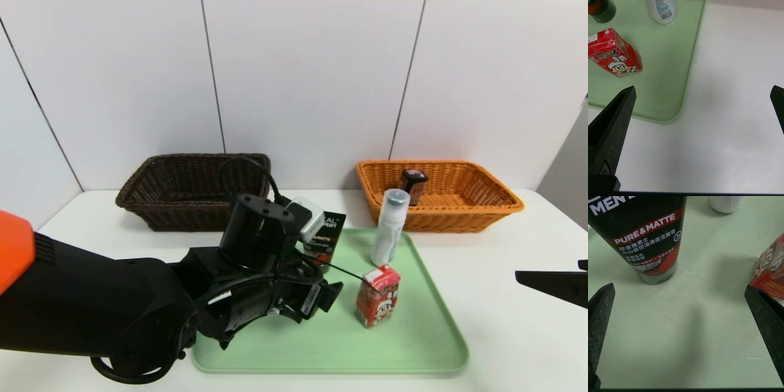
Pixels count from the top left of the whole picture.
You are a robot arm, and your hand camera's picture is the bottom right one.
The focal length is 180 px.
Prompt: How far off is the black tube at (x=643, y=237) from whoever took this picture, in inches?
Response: 4.7 in

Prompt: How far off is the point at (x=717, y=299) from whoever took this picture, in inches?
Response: 7.5 in

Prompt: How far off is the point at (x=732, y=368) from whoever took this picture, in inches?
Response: 6.7 in

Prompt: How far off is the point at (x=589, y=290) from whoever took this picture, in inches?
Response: 7.3 in

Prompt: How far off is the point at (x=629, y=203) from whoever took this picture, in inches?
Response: 3.8 in

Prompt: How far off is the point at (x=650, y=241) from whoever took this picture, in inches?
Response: 5.0 in

